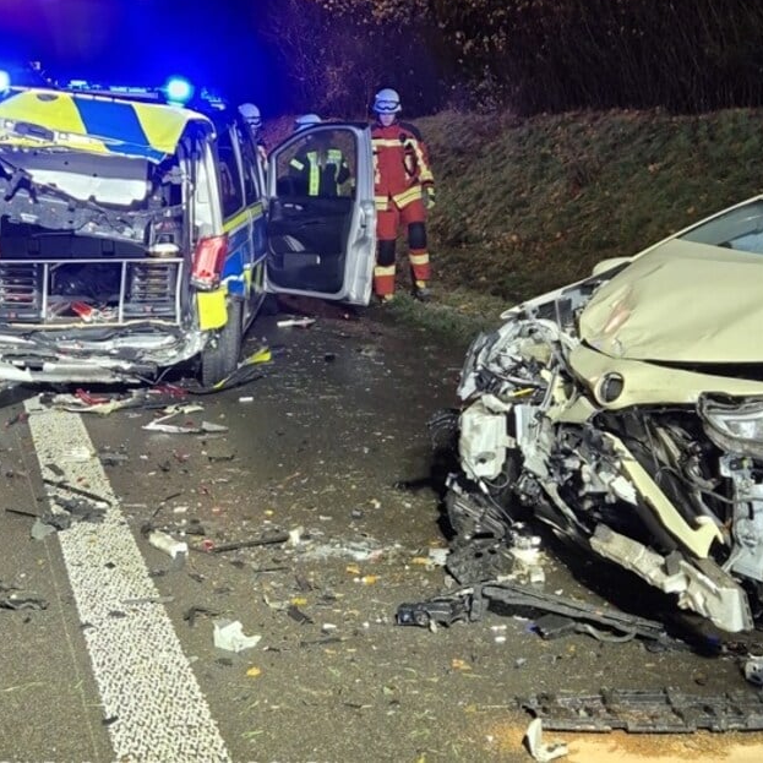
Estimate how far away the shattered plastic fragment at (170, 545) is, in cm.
461.3
